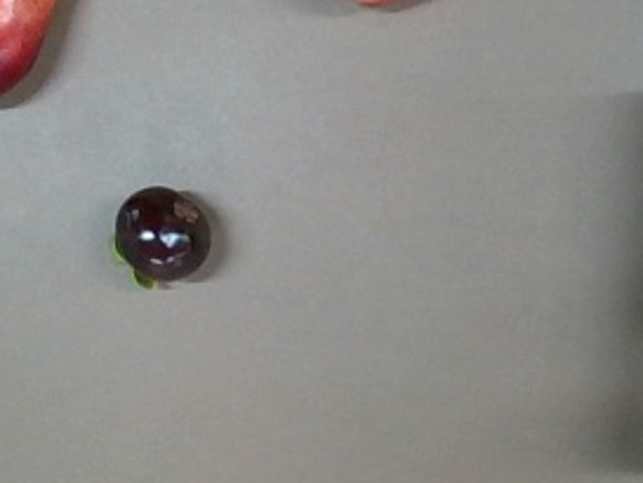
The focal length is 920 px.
Q: Report the point-to-point distance between pixel column 217, row 85 and pixel column 300, row 180. Use m. Number only.
A: 0.082
Q: Depth estimate for pixel column 217, row 85, please. Use m. Number only.
A: 0.617
Q: Where along the depth axis is pixel column 300, row 180, counting from the camera? Use m. Number only.
A: 0.615
Q: From this vantage point, how far off is pixel column 257, row 76? Use m. Number only.
A: 0.614
Q: What depth would a depth sensor at the camera report for pixel column 361, row 472? Use m. Number only.
A: 0.621
Q: I'd like the distance from the camera to pixel column 590, row 432. Use m. Number only.
A: 0.603
